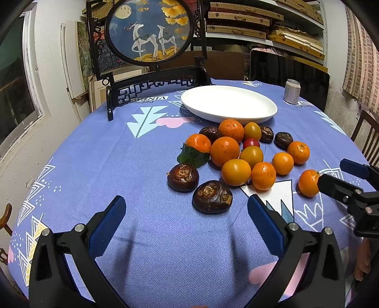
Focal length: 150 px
<question>Tell me the width of the dark brown fruit at 211,196 in the real world. Use centimetres. Roughly is fine.</question>
<answer>5 cm</answer>
<question>What's farther from the viewpoint: the dark brown fruit at 211,196 or the empty white plate at 229,103?</question>
<answer>the empty white plate</answer>
